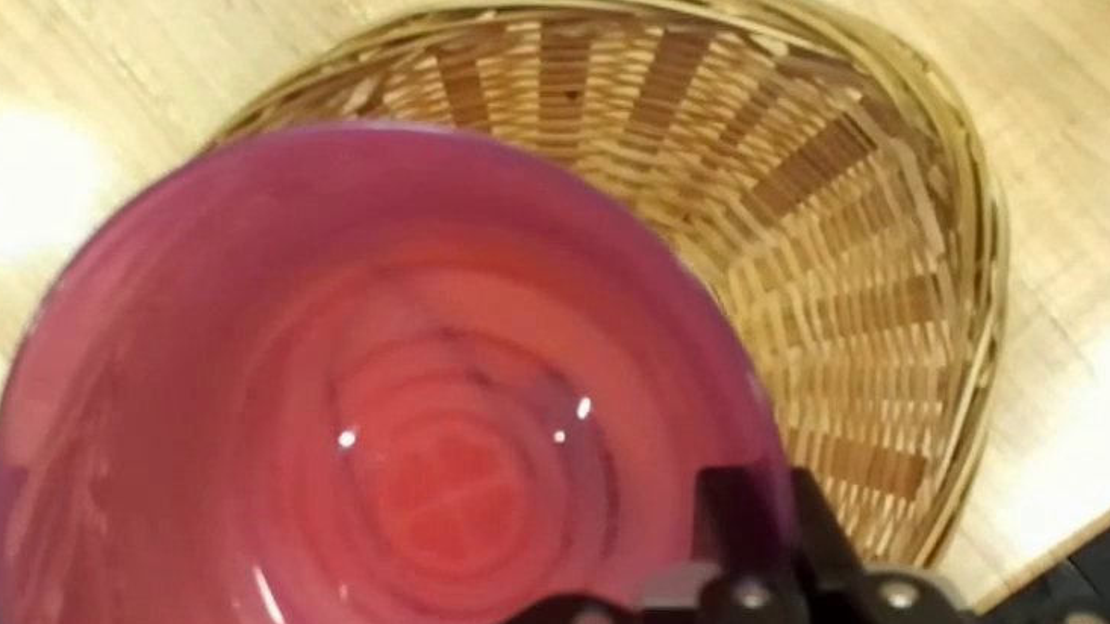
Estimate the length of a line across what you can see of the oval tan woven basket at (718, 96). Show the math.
True size ≈ 12.4 cm
Edge pixels: (428, 9), (992, 366)
Size in pixels = √((992 - 428)² + (366 - 9)²) = 667 px
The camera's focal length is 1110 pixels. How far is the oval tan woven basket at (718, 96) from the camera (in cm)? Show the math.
Distance from the camera = focal length × true size / size in pixels = 1110 × 12.4 / 667 = 20.6 cm
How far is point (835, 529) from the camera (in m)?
0.145
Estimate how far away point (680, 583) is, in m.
0.138
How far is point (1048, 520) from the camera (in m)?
0.281
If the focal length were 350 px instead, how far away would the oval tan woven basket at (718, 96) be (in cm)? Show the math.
Distance from the camera = focal length × true size / size in pixels = 350 × 12.4 / 667 = 6.5 cm
